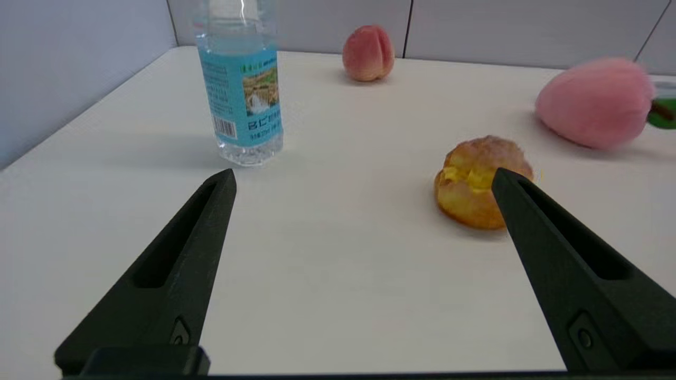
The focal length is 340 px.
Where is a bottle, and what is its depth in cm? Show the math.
Position in the image: (242, 100)
Endpoints: (205, 86), (278, 76)
Size in the image = sqrt((278 - 205)**2 + (86 - 76)**2) = 74 px
Actual size ~ 6.2 cm
Distance from the camera = focal length * actual size / size in the image = 340 * 6.2 / 74 = 28.5 cm
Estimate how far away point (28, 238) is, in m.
0.249
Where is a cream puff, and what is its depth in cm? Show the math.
Position in the image: (475, 185)
Endpoints: (456, 221), (508, 139)
Size in the image = sqrt((508 - 456)**2 + (221 - 139)**2) = 97 px
Actual size ~ 7.8 cm
Distance from the camera = focal length * actual size / size in the image = 340 * 7.8 / 97 = 27.3 cm
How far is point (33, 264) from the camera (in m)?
0.231
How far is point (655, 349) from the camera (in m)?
0.063
